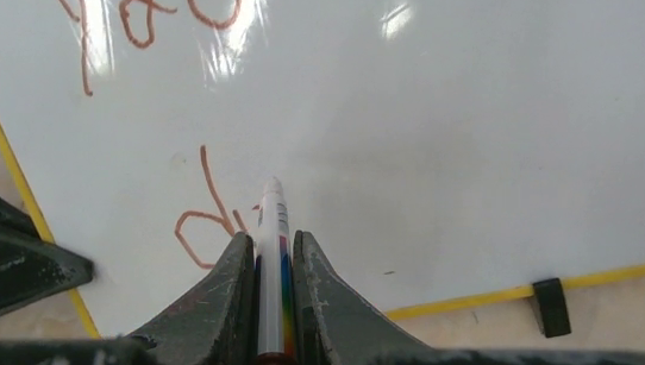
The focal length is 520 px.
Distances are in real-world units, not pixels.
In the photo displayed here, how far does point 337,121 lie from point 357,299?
141mm

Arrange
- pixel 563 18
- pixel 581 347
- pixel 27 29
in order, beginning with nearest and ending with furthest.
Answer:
pixel 563 18 < pixel 27 29 < pixel 581 347

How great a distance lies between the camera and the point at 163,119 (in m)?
0.237

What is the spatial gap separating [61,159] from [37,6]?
0.242 feet

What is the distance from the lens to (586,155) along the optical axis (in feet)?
0.739

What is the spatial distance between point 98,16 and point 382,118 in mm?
134

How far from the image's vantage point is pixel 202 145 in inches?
9.45

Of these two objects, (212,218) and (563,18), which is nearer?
(563,18)

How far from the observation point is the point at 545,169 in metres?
0.229

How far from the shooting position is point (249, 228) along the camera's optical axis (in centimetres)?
25.5

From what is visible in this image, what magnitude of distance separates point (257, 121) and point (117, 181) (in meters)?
0.080

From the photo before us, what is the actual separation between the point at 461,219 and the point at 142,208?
0.512ft

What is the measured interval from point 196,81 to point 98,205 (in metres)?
0.087

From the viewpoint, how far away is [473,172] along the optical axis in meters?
0.233

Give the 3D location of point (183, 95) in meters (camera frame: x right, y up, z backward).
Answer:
(-0.064, 0.040, -0.232)

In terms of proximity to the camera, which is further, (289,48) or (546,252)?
(546,252)

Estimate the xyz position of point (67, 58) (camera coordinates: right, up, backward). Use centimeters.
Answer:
(-11.8, 5.7, -23.0)

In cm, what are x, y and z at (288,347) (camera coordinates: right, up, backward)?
(-0.6, -3.1, -9.7)

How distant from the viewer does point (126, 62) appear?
0.747ft

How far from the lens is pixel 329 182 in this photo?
0.241m

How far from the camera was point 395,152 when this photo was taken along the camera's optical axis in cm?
23.3

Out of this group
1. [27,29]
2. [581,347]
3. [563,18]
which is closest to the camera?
[563,18]

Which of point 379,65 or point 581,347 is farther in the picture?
point 581,347
